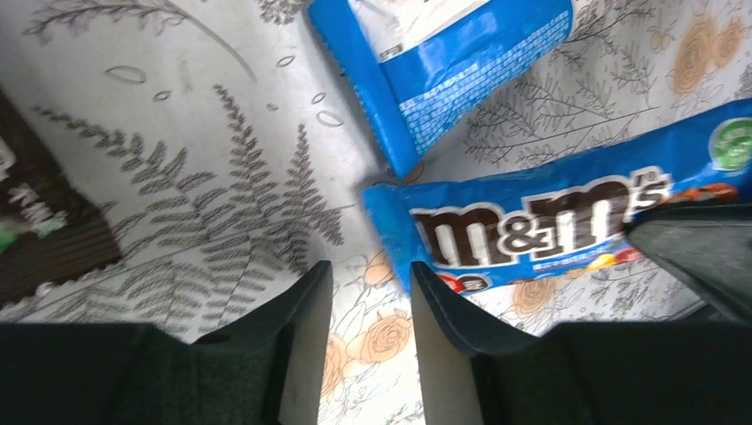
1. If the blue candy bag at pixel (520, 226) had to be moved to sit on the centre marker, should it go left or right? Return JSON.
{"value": "left"}
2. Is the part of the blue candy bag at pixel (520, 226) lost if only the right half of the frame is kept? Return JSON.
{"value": "no"}
